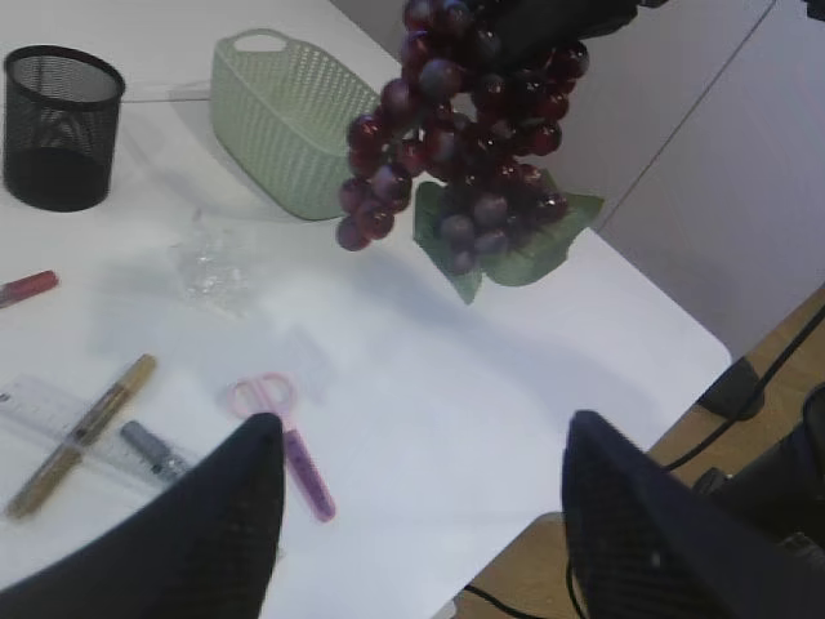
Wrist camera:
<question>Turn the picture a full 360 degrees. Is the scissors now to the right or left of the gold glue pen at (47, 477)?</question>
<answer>Right</answer>
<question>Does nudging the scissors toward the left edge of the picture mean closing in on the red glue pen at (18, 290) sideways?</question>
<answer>Yes</answer>
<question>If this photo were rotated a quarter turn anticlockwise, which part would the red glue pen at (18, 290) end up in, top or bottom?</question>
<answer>Bottom</answer>
